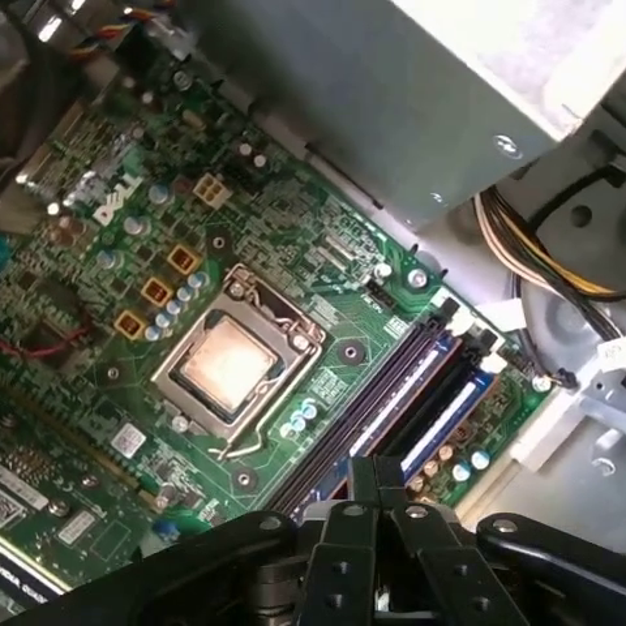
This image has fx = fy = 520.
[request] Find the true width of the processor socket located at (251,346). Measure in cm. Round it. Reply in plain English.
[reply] The span of the processor socket located at (251,346) from edge to edge is 7 centimeters.
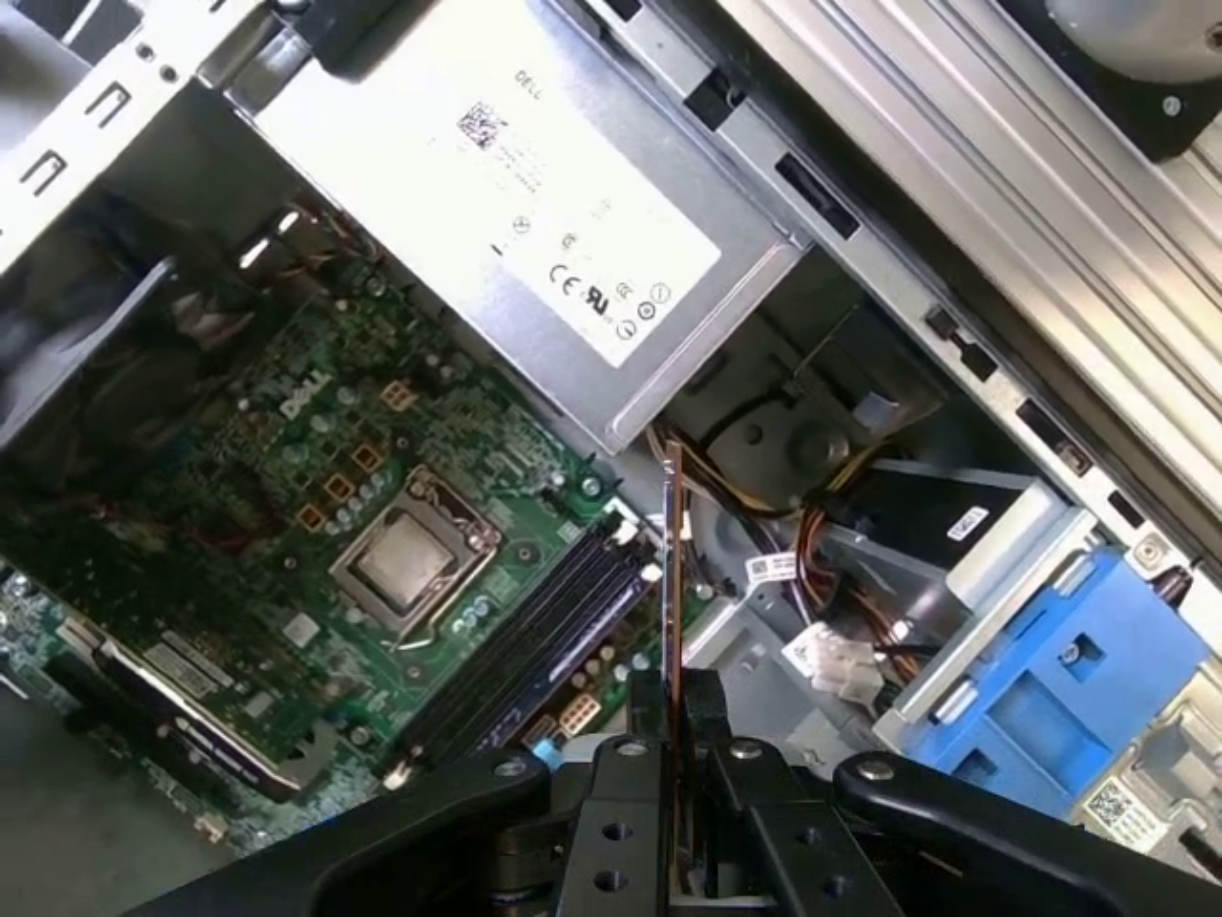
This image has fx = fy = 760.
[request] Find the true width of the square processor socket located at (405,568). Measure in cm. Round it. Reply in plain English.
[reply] The span of the square processor socket located at (405,568) from edge to edge is 5 centimeters.
